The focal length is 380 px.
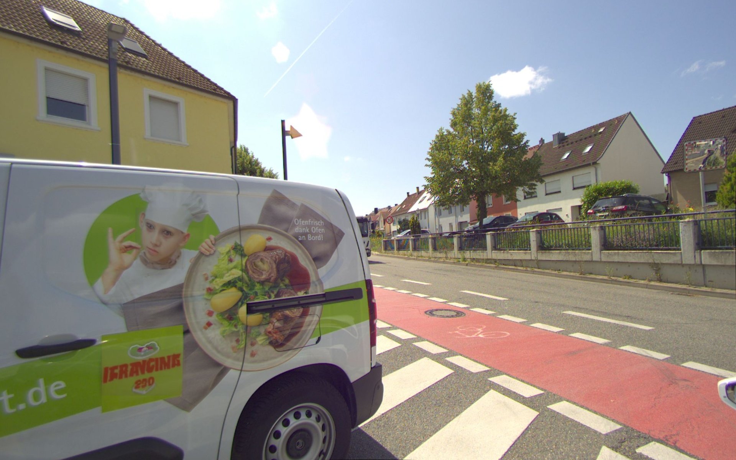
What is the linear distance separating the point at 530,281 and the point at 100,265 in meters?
11.5

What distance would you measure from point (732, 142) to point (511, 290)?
23169mm

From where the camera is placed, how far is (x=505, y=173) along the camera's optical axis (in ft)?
63.8

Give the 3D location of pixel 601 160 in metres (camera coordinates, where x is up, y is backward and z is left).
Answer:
(6.54, -35.70, -21.80)

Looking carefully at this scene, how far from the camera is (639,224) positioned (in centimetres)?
1274

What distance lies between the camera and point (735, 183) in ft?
68.8

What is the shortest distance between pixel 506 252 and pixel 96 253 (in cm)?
1612

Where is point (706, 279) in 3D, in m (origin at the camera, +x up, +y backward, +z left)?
(-1.20, -10.04, -8.92)

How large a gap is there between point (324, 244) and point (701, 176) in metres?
34.4

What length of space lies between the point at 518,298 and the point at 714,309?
3.60 m

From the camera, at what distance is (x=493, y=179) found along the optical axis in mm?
18768

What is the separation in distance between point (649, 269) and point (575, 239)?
8.63 feet

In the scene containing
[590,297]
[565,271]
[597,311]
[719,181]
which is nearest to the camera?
[597,311]

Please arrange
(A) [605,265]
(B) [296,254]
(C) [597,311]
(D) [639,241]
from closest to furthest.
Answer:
(B) [296,254] < (C) [597,311] < (D) [639,241] < (A) [605,265]

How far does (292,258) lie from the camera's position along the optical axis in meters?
2.13

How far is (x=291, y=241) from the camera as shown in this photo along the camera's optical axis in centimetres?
216

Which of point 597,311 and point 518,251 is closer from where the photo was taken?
point 597,311

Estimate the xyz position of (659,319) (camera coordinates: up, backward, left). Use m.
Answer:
(-1.45, -6.58, -5.04)

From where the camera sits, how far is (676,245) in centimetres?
1063

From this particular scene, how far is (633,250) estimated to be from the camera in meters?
11.5

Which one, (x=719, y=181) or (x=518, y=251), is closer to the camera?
(x=518, y=251)

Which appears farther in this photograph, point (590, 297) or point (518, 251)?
point (518, 251)

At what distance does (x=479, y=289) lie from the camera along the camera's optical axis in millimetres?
9687
